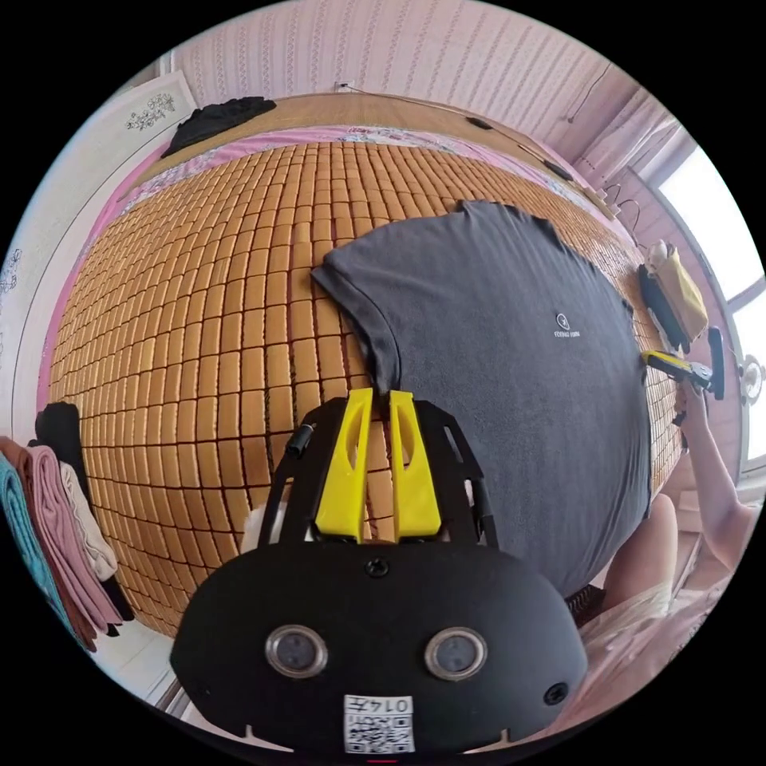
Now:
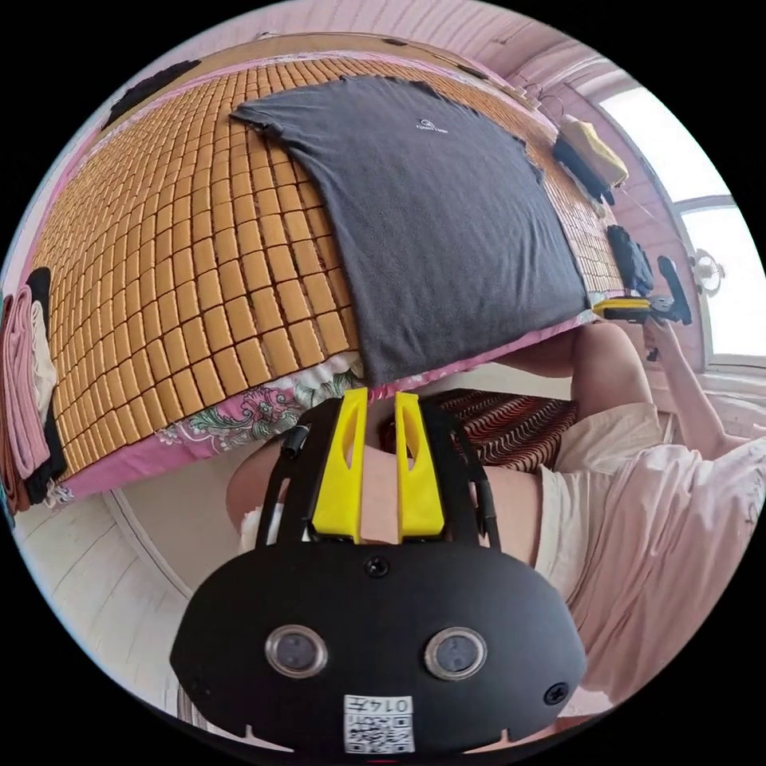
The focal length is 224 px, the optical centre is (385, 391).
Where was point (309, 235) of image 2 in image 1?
hidden
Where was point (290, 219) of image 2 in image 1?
hidden
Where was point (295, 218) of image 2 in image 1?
hidden
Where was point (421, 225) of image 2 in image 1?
[537, 543]
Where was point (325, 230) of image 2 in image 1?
hidden
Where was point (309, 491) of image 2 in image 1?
on the gripper
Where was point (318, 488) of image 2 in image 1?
on the gripper
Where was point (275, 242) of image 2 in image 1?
hidden
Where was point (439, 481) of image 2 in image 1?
on the gripper
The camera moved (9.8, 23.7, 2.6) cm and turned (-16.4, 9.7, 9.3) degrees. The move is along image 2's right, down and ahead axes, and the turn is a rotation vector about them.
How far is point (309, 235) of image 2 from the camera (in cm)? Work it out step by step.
Match in image 1: hidden, so can't triangulate
Depth by eye ≈ 16.3 cm
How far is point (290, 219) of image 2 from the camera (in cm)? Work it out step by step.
Match in image 1: hidden, so can't triangulate
Depth by eye ≈ 15.5 cm
